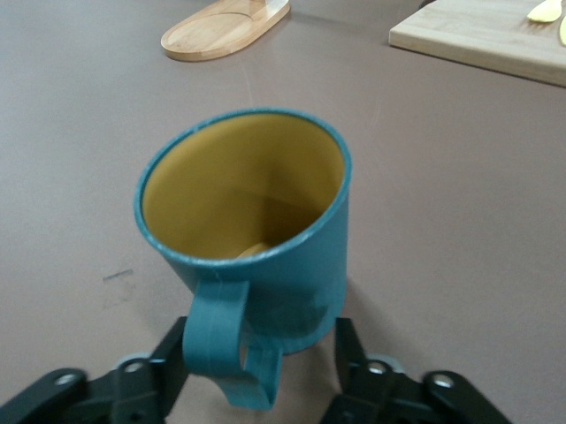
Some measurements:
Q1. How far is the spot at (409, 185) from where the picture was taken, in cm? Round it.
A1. roughly 24 centimetres

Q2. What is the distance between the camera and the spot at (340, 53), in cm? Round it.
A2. roughly 39 centimetres

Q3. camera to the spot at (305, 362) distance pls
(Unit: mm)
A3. roughly 174 millimetres

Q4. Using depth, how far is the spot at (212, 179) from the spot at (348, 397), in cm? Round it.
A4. roughly 12 centimetres

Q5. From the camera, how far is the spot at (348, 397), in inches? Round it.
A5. roughly 4 inches

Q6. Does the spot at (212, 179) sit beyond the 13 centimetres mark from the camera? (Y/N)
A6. Y

